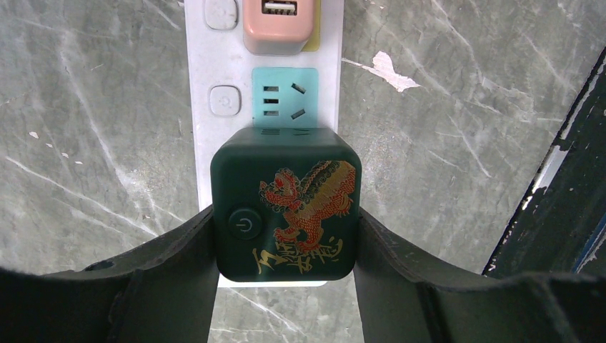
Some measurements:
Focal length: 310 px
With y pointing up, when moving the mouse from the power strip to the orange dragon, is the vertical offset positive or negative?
negative
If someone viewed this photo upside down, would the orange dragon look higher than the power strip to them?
yes
